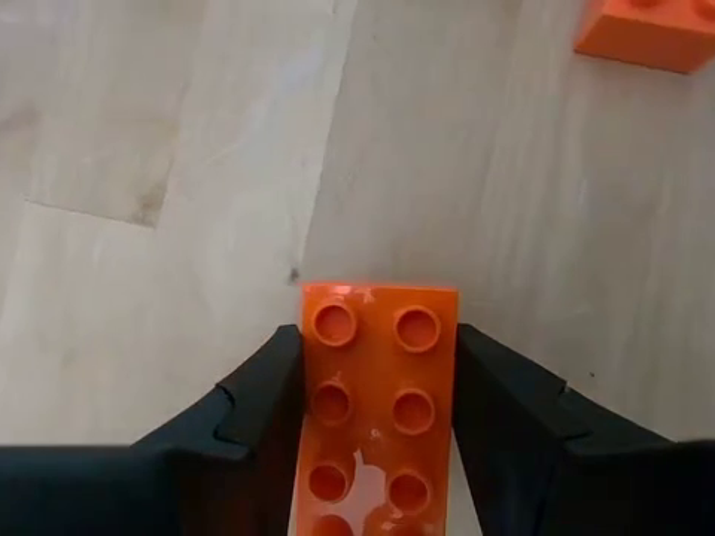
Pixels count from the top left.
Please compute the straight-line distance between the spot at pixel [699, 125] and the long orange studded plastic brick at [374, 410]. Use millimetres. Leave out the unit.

120

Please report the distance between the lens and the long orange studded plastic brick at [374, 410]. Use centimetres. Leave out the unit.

9.6

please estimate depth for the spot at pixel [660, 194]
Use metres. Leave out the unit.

0.138

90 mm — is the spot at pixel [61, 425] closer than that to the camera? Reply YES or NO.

NO.

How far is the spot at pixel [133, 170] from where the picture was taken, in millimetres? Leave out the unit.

147

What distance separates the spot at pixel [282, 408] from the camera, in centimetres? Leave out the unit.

7.6

